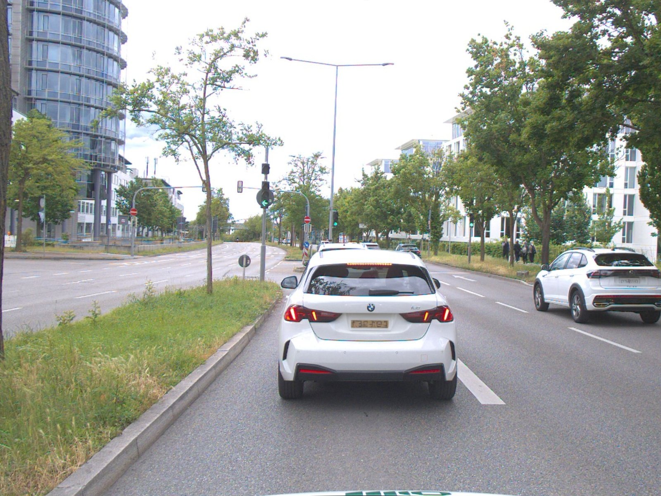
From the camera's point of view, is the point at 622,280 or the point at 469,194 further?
the point at 469,194

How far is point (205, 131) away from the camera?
15.4 m

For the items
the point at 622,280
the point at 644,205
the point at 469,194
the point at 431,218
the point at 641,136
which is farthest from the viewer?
the point at 431,218

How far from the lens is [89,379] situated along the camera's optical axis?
19.8ft

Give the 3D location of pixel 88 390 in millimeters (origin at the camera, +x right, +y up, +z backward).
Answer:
(-2095, -1174, -5900)

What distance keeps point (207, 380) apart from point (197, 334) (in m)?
2.77

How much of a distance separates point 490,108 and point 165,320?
2353 cm

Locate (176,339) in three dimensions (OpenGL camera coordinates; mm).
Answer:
(-2027, -1146, -8911)

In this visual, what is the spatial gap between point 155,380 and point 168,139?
10523 mm

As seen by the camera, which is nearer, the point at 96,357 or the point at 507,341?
the point at 96,357

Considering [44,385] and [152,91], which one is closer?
[44,385]

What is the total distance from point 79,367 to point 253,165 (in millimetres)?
8897

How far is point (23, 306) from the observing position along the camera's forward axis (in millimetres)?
16386

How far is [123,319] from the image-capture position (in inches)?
443

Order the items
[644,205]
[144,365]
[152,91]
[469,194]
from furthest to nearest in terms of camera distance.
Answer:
[469,194] > [644,205] > [152,91] > [144,365]

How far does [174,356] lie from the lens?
7819mm

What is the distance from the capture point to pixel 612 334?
1177 centimetres

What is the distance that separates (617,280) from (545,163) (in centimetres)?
2124

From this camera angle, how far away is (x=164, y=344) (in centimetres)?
883

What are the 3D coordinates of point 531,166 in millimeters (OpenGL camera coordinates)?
(10008, 3883, -32822)

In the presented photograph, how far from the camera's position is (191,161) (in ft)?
51.5

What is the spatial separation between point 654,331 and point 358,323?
8.29m

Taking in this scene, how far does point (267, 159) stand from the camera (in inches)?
881
